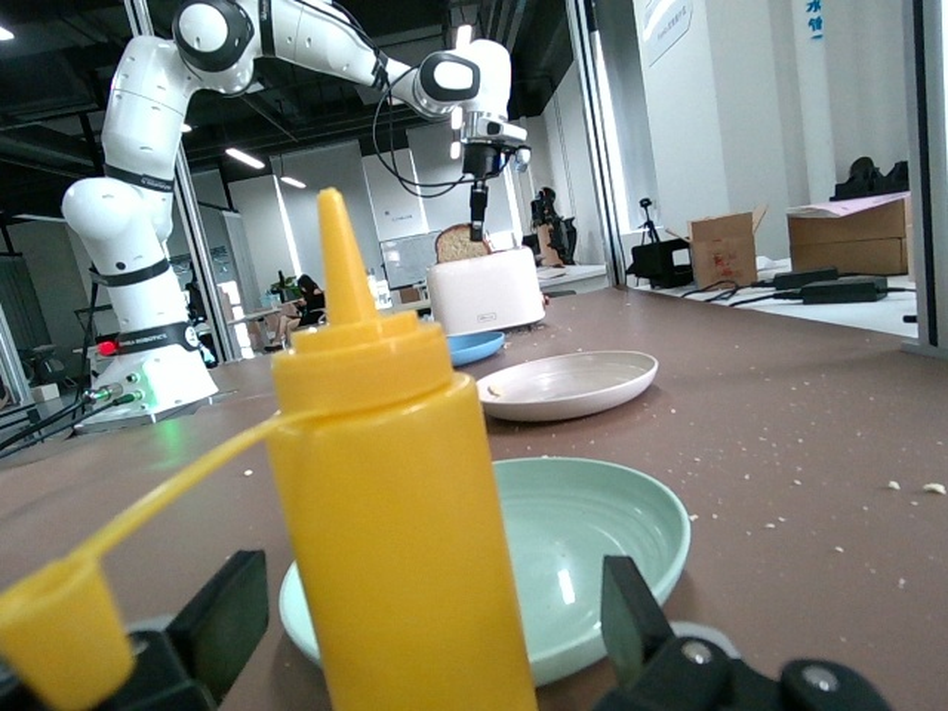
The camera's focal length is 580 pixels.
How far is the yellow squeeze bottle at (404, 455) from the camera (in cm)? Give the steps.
Real size ≈ 4.3 cm
Edges: (276, 481), (486, 439)
Size in the image = √((486 − 276)² + (481 − 439)²) = 214 px
Depth = focal length × real size / size in the image = 580 × 4.3 / 214 = 11.7 cm
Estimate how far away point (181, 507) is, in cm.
49.6
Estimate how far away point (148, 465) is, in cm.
65.4
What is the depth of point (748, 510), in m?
0.32
